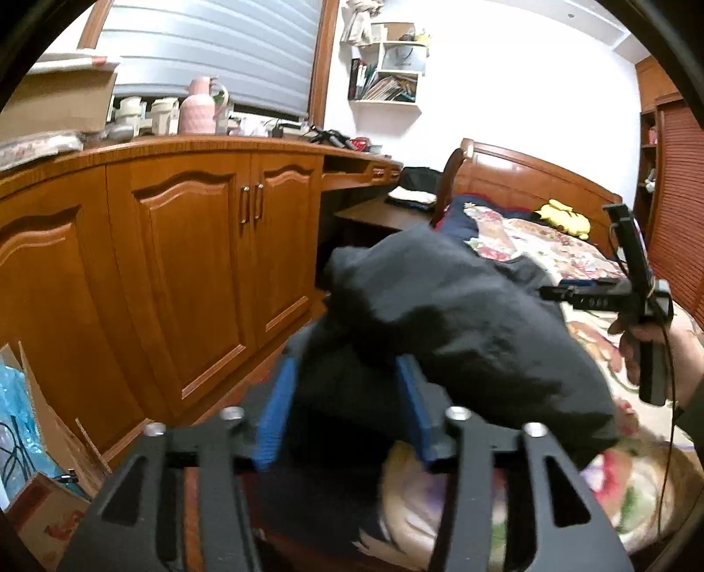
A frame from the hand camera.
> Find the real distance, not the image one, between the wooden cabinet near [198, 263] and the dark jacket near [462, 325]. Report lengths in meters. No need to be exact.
Roughly 0.60 metres.
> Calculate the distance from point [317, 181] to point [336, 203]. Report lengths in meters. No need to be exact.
Roughly 0.37 metres.
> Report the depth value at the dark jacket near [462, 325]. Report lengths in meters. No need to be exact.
Roughly 0.11 metres.
